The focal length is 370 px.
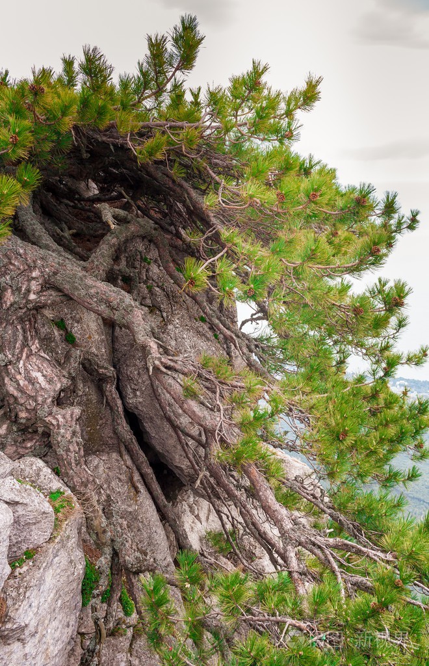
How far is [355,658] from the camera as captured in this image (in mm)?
2057

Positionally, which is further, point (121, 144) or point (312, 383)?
point (121, 144)

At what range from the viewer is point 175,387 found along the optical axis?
3.58 m

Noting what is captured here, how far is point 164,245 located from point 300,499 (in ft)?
11.6

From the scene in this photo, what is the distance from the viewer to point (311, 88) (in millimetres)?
3295

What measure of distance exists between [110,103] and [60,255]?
1.62 meters

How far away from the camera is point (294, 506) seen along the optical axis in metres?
3.69

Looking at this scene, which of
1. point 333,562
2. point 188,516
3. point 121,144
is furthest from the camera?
point 188,516

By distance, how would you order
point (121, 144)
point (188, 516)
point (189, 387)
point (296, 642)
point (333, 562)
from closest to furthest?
point (296, 642) < point (333, 562) < point (189, 387) < point (121, 144) < point (188, 516)

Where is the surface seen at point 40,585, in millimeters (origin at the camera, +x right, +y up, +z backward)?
(-1415, -2054, -3031)

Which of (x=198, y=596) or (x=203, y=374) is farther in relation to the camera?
(x=203, y=374)

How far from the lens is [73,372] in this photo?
14.1 ft

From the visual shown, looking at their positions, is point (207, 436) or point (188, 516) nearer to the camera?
point (207, 436)

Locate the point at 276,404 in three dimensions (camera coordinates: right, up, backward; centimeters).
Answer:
(48, -55, -287)

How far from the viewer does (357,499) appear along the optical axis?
343 cm

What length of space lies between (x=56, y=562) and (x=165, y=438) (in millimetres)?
2116

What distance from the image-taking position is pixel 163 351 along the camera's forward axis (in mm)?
3945

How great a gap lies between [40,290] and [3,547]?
92.2 inches

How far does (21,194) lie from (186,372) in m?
2.03

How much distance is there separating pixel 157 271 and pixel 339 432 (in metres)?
3.66

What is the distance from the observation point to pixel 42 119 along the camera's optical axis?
316 cm

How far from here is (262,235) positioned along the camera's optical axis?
4.11 metres

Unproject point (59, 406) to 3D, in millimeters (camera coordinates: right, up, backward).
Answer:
(-1716, -810, -4125)
